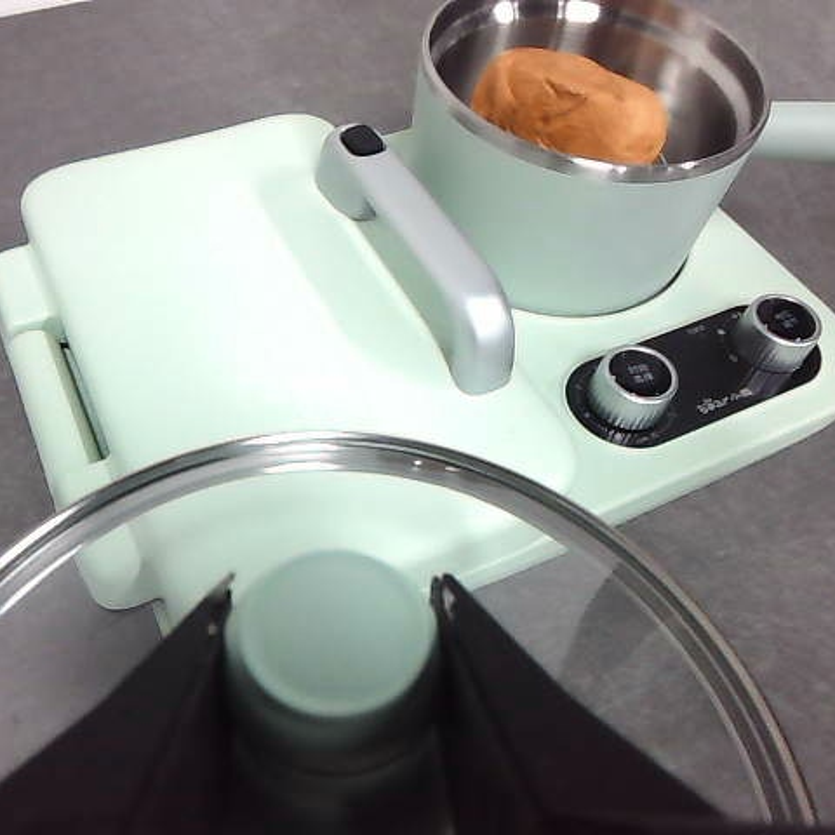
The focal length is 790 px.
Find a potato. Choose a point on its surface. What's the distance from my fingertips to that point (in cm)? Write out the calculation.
Where the fingertips would meet: pixel (339, 608), depth: about 12.3 cm
Potato: pixel (567, 106), depth: about 35.6 cm
Ahead = object depth - fingertip depth = 35.6 - 12.3 = 23.3 cm
Right of the fingertips: about 10.4 cm
Down from the fingertips: about -16.9 cm
Distance = sqrt(ahead^2 + right^2 + down^2) = sqrt(23.3^2 + 10.4^2 + (-16.9)^2) = 30.6 cm
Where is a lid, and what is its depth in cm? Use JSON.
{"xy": [320, 661], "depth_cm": 10.4}
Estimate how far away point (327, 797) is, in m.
0.10
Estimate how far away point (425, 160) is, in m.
0.37
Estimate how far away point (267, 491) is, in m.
0.27
